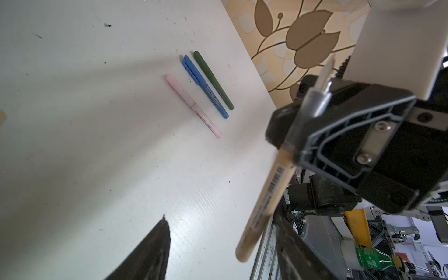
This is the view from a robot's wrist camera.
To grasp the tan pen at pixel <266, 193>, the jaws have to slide right.
